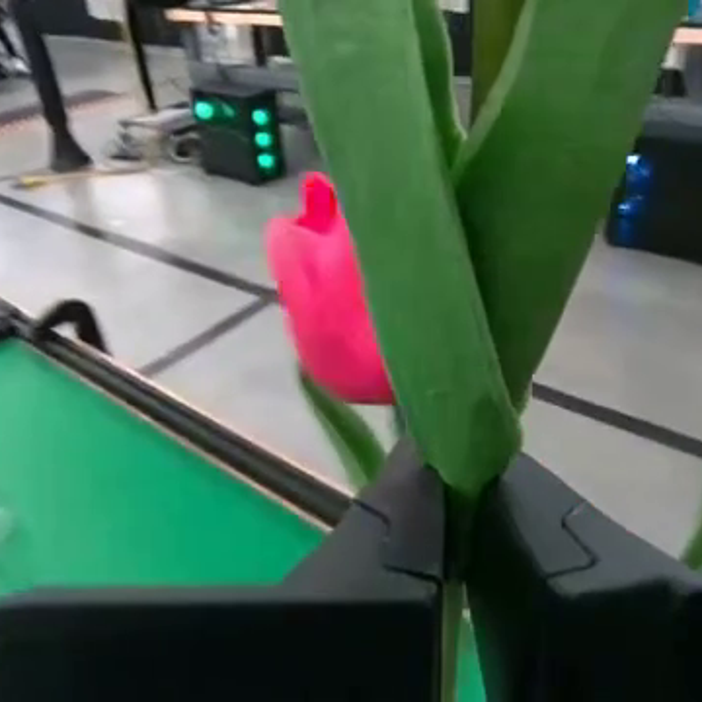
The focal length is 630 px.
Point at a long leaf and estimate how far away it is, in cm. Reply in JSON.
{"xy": [539, 164], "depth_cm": 7.6}
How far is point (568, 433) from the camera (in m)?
1.767
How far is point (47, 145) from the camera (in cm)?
436.0
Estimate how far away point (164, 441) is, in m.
0.581
